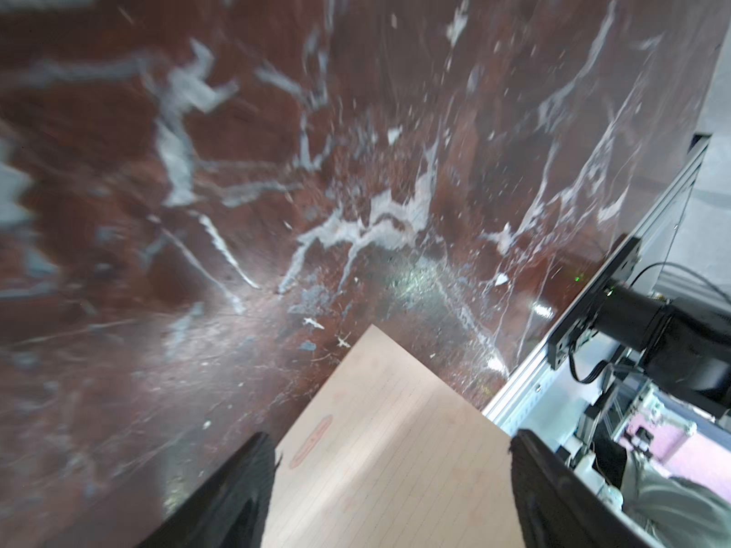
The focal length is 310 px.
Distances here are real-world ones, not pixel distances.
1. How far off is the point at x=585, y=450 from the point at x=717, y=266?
559 mm
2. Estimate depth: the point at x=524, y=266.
245 mm
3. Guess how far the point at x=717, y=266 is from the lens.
522 mm
